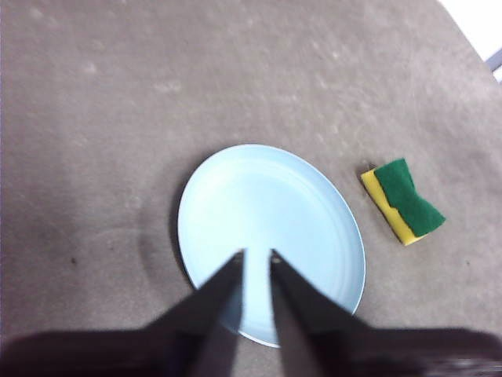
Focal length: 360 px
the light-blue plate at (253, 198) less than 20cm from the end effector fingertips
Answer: no
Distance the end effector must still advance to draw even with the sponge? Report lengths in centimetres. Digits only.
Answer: 28
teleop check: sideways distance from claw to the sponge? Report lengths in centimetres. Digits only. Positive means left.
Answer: -19
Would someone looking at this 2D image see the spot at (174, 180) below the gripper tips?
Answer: no
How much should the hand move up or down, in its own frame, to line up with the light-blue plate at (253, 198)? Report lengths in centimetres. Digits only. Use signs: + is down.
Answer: 7
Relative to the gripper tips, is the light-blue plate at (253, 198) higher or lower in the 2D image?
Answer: higher
